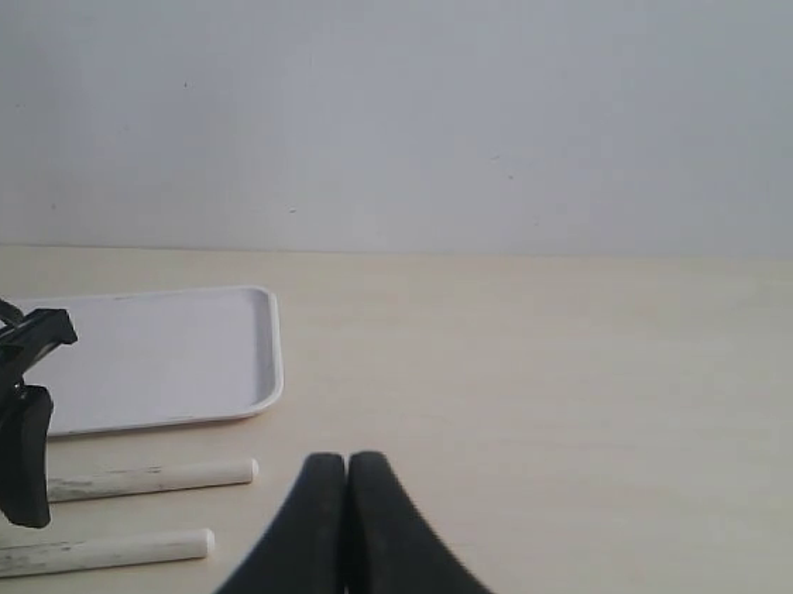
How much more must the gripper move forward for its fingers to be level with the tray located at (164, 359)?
~393 millimetres.
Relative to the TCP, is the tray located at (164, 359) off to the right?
No.
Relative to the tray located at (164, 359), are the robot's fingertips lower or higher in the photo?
Lower.
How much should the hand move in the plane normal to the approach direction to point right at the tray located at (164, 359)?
Left by 132 millimetres / down by 149 millimetres.
